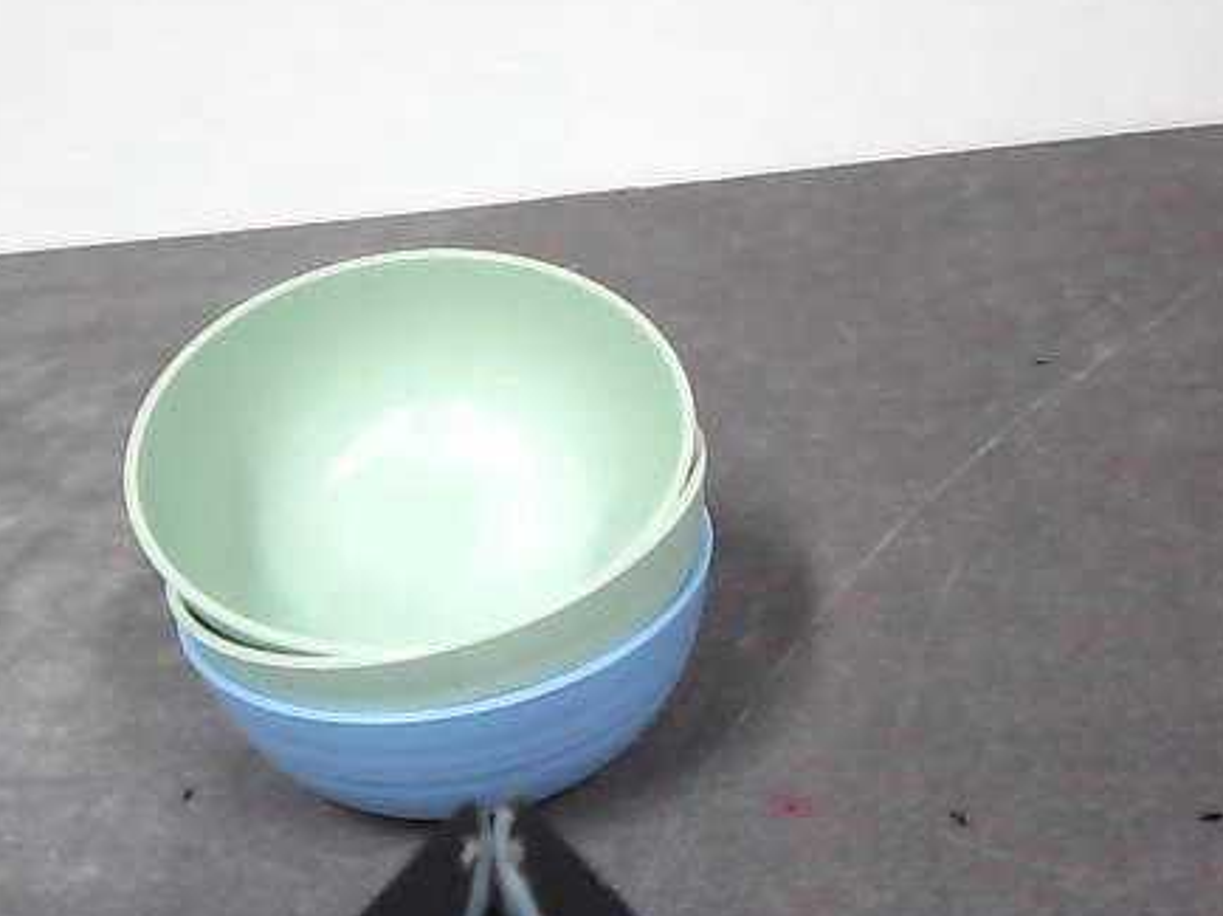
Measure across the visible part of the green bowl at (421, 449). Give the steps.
Real size ≈ 13.2 cm
Edges: (128, 452), (691, 452)
Size in the image = 691 - 128 = 563 px
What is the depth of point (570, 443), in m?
0.337
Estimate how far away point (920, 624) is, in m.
0.356
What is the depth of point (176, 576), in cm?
27.5
